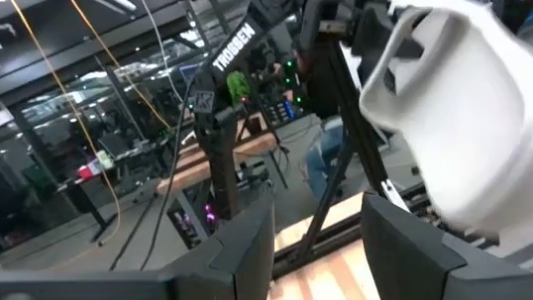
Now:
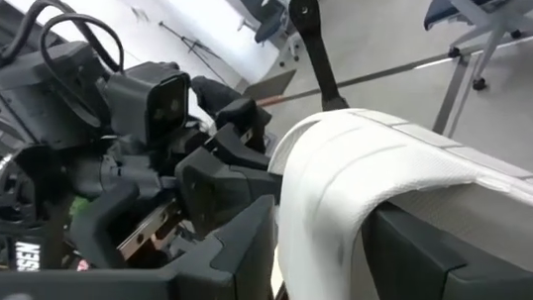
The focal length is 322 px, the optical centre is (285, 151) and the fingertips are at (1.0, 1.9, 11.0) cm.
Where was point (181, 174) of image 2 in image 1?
[366, 11]
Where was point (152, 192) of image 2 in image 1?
[346, 12]
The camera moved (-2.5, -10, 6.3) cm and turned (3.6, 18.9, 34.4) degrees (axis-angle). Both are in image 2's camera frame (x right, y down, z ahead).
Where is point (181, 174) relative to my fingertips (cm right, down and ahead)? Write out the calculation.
In image 1: (366, 11)
Lens distortion: small
Without the rotation = (366, 11) rotated by (-3.6, -18.9, -34.4) degrees = (178, 42)
Shift in y = 42 - 174 = -132 px
Pixels from centre = 42 - 151 = -109 px
Depth = (focal length × move down - pixels from centre × move ahead) / shift = (322 × (-10) - (-109) × 6.3) / (-132) = (-3220 - (-686.7)) / (-132) = -2533.3 / (-132) = 19.2 cm
Right of the camera = (x - centre x) × depth / focal length = (181 - 285) × 19.2 / 322 = -6.2 cm
Down from the camera = (y - centre y) × depth / focal length = (174 - 151) × 19.2 / 322 = 1.4 cm
From the fingertips = (right, down, depth) - fingertips = (-6.2, 1.4, 19.2) - (1.0, 1.9, 11.0) = (-7.2, -0.5, 8.2) cm
Between the fingers? no
